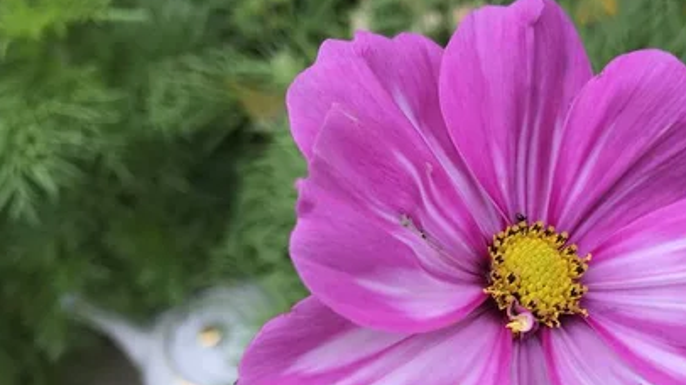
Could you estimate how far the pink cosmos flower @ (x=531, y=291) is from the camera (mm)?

About 193 millimeters

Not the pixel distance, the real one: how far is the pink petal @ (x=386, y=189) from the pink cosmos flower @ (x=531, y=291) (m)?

About 0.026 meters

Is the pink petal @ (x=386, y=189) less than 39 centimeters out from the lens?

Yes

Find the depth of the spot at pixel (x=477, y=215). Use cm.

About 19.5 centimeters

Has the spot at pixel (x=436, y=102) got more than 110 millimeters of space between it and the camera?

Yes

